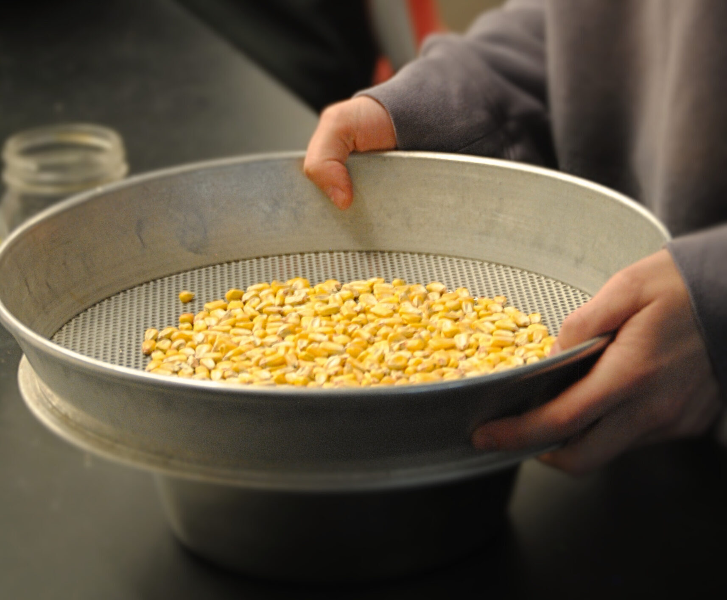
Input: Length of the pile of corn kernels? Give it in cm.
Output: around 21.0 centimeters
